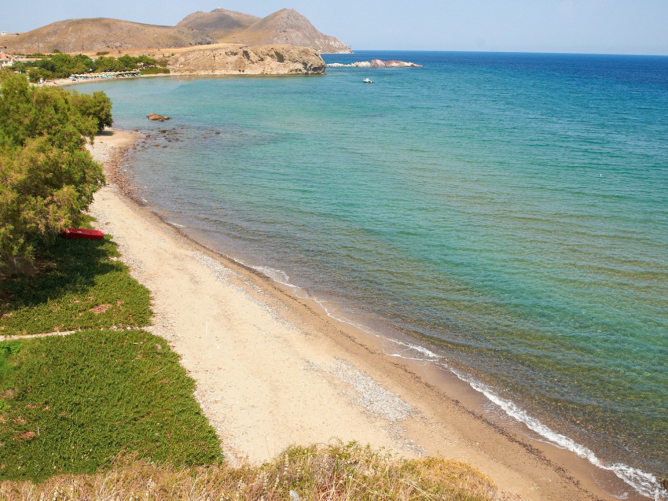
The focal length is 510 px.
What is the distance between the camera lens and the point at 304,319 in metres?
25.8

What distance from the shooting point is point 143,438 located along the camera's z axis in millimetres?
16242

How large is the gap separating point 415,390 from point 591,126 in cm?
6946

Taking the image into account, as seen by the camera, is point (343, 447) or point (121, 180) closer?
point (343, 447)

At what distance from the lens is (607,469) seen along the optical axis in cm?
1758

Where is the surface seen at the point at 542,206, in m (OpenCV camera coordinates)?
(16.55, -3.47, 41.14)

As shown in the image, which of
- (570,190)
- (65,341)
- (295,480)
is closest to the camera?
(295,480)

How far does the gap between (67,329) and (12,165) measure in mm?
7610

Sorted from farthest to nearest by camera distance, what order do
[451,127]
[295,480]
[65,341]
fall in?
1. [451,127]
2. [65,341]
3. [295,480]

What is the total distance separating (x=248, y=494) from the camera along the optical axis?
12.5 meters

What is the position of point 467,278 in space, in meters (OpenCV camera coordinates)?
(7.62, 1.60, 29.42)

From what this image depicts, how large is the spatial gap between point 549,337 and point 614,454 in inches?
264

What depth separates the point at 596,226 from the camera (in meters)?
37.0

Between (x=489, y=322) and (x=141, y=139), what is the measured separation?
57.0 m

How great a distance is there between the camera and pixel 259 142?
66.6 m

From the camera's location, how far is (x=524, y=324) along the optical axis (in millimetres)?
25154

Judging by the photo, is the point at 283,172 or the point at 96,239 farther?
the point at 283,172

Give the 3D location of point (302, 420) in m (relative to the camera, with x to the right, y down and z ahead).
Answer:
(-1.14, 6.11, 18.47)

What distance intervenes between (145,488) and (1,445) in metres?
6.22

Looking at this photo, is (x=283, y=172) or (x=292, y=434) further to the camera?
(x=283, y=172)

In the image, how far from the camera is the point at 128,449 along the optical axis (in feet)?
51.4

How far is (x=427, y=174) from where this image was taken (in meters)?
50.6

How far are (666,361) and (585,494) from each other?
9313mm
